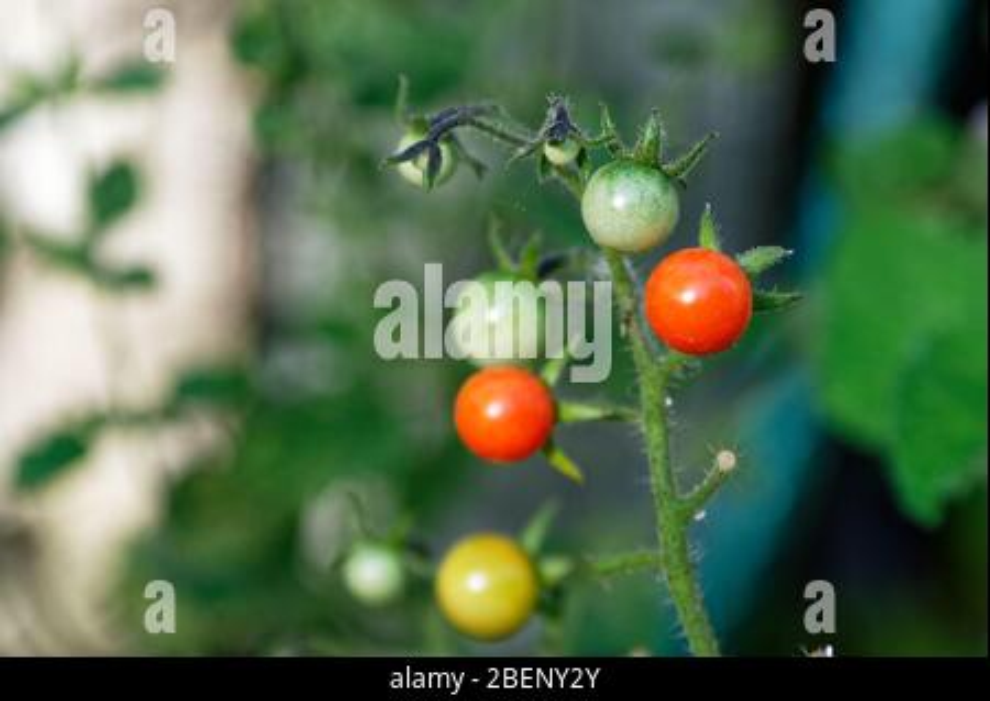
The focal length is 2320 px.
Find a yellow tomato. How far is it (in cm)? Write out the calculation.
Location: (487, 587)
Opposite edges: (476, 535), (500, 638)
Apparent size = √((500 − 476)² + (638 − 535)²) = 106 px
True size ≈ 2.7 cm
Distance from the camera = focal length × true size / apparent size = 2320 × 2.7 / 106 = 59.1 cm
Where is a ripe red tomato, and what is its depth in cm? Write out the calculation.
Location: (698, 302)
Opposite edges: (654, 269), (742, 332)
Apparent size = √((742 − 654)² + (332 − 269)²) = 108 px
True size ≈ 2.4 cm
Distance from the camera = focal length × true size / apparent size = 2320 × 2.4 / 108 = 51.6 cm
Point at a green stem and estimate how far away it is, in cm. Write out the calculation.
Location: (663, 475)
Opposite edges: (619, 256), (702, 655)
Apparent size = √((702 − 619)² + (655 − 256)²) = 408 px
True size ≈ 9.6 cm
Distance from the camera = focal length × true size / apparent size = 2320 × 9.6 / 408 = 54.6 cm
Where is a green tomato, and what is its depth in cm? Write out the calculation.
Location: (630, 207)
Opposite edges: (581, 198), (678, 214)
Apparent size = √((678 − 581)² + (214 − 198)²) = 98 px
True size ≈ 2.2 cm
Distance from the camera = focal length × true size / apparent size = 2320 × 2.2 / 98 = 52.1 cm
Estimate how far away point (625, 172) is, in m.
0.514
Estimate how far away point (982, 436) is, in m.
0.706
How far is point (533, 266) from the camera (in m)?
0.578
